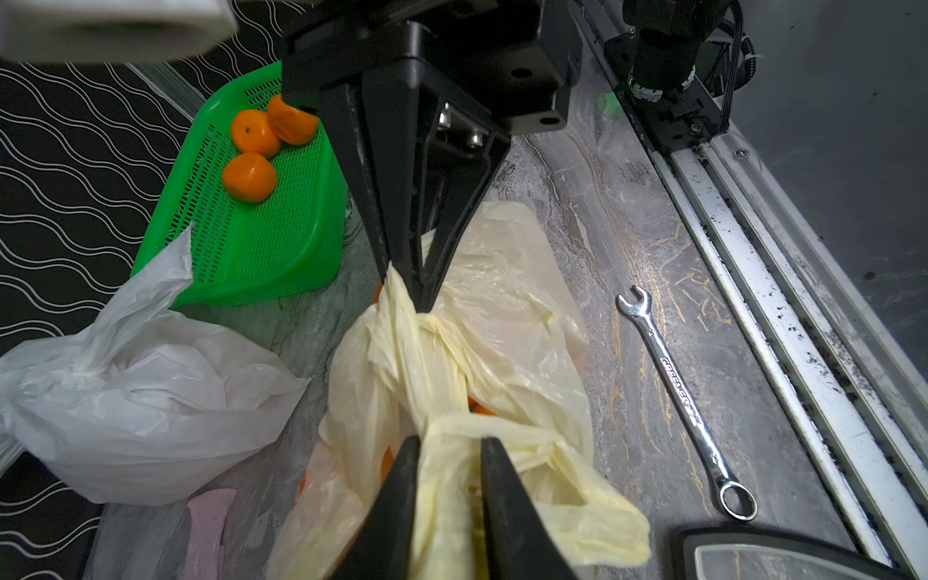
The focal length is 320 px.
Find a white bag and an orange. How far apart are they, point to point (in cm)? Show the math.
White bag: pixel (140, 403), depth ≈ 24.9 cm
Orange: pixel (253, 136), depth ≈ 53.5 cm
Difference in the image plane ≈ 32.1 cm
Depth difference = 53.5 − 24.9 = 28.6 cm
Total distance = √(difference in the image plane² + depth difference²) = √(32.1² + 28.6²) = 43.0 cm
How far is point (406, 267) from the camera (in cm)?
12.0
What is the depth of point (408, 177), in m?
0.109
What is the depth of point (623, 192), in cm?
36.3
